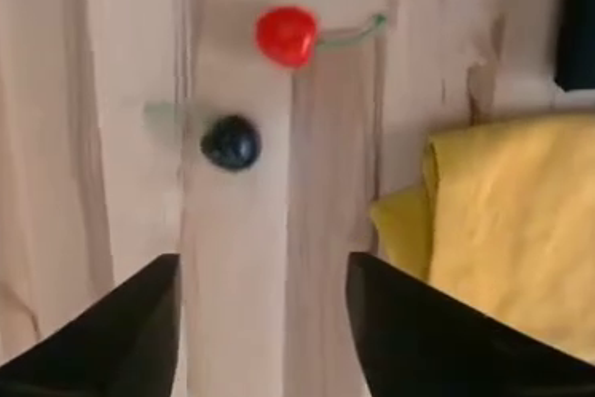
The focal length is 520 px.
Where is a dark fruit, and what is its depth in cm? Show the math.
Location: (232, 145)
Edge pixels: (201, 143), (259, 143)
Span in pixels = 259 - 201 = 58 px
True span: about 2.5 cm
Distance from the camera = focal length * true span / span in pixels = 520 * 2.5 / 58 = 22.4 cm
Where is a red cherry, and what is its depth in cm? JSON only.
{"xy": [284, 34], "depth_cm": 20.2}
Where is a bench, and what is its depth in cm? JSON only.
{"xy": [244, 265], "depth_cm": 26.0}
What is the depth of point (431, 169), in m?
0.222
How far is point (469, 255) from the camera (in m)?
0.230
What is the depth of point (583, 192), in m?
0.221
